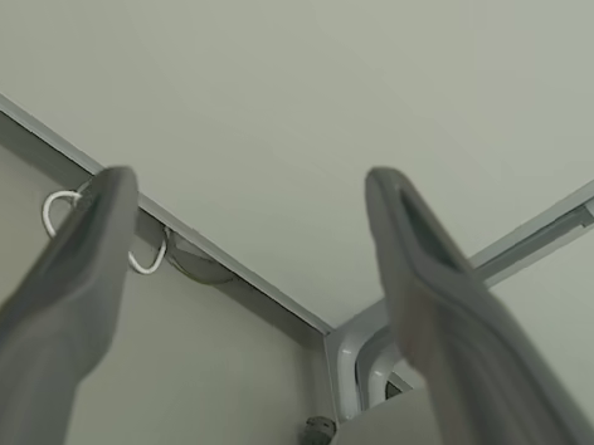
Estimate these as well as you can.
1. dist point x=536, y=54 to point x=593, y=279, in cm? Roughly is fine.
40 centimeters
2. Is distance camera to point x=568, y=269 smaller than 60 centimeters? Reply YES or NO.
NO
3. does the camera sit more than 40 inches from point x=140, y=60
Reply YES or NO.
NO
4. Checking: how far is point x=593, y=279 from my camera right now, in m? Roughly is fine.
0.95 meters
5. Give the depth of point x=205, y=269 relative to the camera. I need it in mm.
972 millimeters
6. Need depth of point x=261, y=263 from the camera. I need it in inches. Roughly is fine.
36 inches
